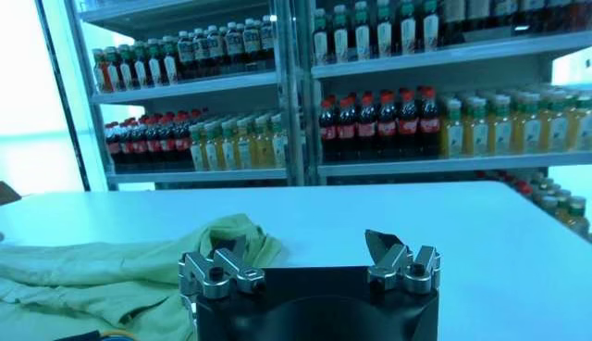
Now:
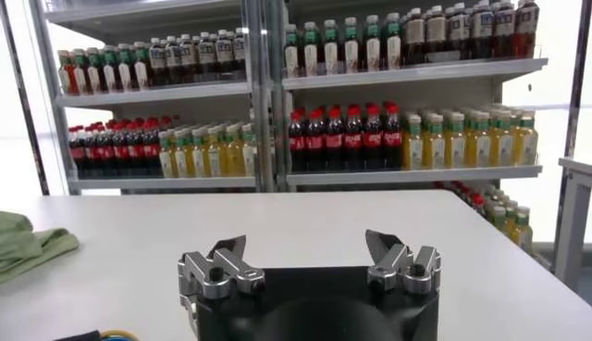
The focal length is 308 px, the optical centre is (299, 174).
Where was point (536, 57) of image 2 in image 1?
out of view
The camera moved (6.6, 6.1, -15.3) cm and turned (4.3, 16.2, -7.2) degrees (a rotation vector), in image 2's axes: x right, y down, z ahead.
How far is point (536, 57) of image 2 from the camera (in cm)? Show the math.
In image 1: out of view, so can't triangulate
Depth by eye ≈ 98.7 cm
